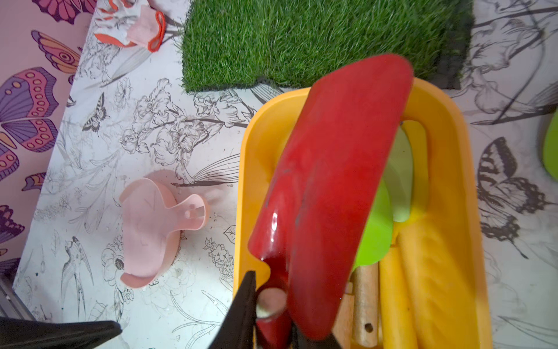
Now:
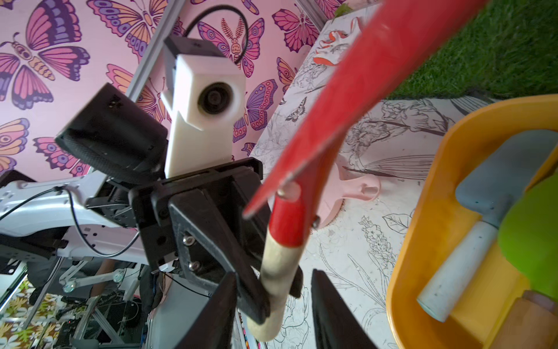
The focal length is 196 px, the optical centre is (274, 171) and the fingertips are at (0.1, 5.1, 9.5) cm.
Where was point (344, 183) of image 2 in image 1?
[172, 211]
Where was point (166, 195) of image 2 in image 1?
out of view
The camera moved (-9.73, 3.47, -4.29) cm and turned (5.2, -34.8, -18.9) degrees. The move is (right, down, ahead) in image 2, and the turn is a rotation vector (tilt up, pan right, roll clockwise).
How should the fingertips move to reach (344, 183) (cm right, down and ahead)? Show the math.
In image 1: (172, 211)
Lens distortion: small
Corrected for the turn = (172, 211) rotated by (-5.2, 34.8, 18.9) degrees = (287, 211)
Parallax in x = 287 − 344 = -57 px
Pixels from centre = 287 − 274 = 13 px
Depth = (focal length × move right − pixels from centre × move ahead) / parallax = (196 × (-9.73) − 13 × (-4.29)) / (-57) = (-1907.08 − (-55.77)) / (-57) = -1851.31 / (-57) = 32.5 cm
Right of the camera = (x − centre x) × depth / focal length = (344 − 274) × 32.5 / 196 = 11.6 cm
Down from the camera = (y − centre y) × depth / focal length = (183 − 171) × 32.5 / 196 = 2.0 cm
Offset = (right, down, depth) − fingertips = (11.6, 2.0, 32.5) − (0.1, 5.1, 9.5) = (11.5, -3.1, 23.0) cm
If I closed now, would that point be between the fingertips? no
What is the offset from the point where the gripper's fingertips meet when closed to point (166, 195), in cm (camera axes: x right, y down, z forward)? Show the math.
In image 1: out of view, so can't triangulate
Depth ≈ 10.9 cm
Right of the camera = (x − centre x) × depth / focal length = (166 − 274) × 10.9 / 196 = -6.0 cm
Down from the camera = (y − centre y) × depth / focal length = (195 − 171) × 10.9 / 196 = 1.3 cm
Offset = (right, down, depth) − fingertips = (-6.0, 1.3, 10.9) − (0.1, 5.1, 9.5) = (-6.1, -3.8, 1.4) cm
If I closed now, would that point be between the fingertips? no
